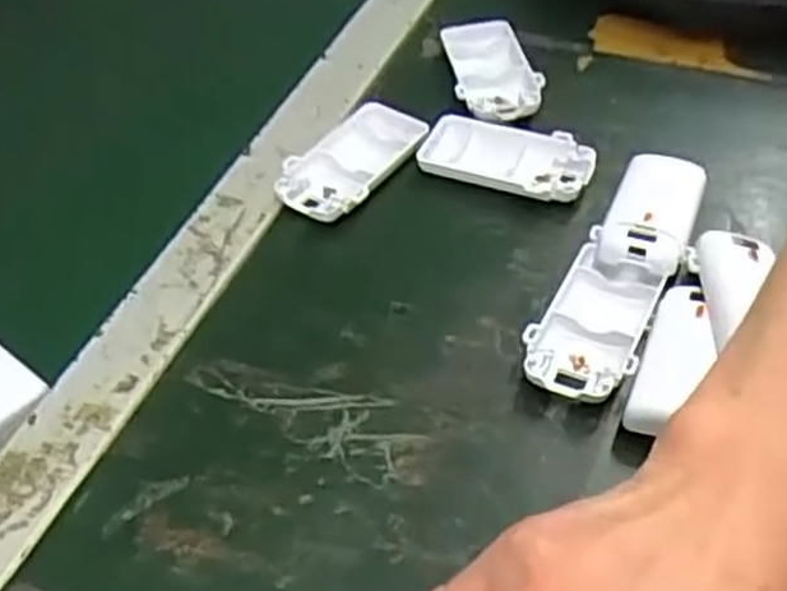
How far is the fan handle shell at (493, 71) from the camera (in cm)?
55.0
